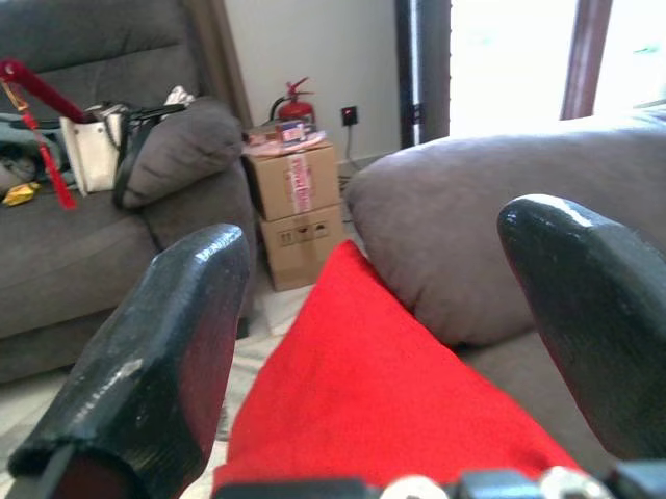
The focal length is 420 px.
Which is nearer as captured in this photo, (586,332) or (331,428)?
(586,332)

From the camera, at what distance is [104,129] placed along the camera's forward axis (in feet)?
3.05

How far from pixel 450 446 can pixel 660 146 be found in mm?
438

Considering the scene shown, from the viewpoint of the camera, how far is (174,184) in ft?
2.79

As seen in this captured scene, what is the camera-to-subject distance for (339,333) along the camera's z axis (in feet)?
1.38

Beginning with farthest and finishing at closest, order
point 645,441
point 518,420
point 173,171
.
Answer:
point 173,171 > point 518,420 > point 645,441

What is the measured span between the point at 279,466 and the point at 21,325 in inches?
30.69

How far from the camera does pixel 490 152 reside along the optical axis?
471 mm

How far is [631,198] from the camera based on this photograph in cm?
43.7

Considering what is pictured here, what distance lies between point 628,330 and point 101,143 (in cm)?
105.9

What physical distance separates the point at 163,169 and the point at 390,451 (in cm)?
71.0

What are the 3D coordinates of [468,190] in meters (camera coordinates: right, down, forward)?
(0.140, -0.055, 0.429)

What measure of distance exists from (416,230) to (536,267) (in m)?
0.33

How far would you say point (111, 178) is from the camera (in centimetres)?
96.2

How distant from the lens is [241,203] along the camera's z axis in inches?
36.66

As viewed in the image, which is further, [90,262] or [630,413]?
[90,262]

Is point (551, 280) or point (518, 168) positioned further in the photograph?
point (518, 168)

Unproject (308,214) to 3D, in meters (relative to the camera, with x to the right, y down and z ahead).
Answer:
(-0.063, -0.084, 1.177)

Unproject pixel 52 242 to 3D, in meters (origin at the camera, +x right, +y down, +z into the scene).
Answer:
(-0.561, -0.004, 0.849)

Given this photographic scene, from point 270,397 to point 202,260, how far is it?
45.8 centimetres

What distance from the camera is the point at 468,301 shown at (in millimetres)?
391

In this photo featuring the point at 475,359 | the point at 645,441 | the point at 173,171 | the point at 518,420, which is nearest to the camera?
the point at 645,441

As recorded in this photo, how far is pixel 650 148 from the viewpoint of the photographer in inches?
19.01
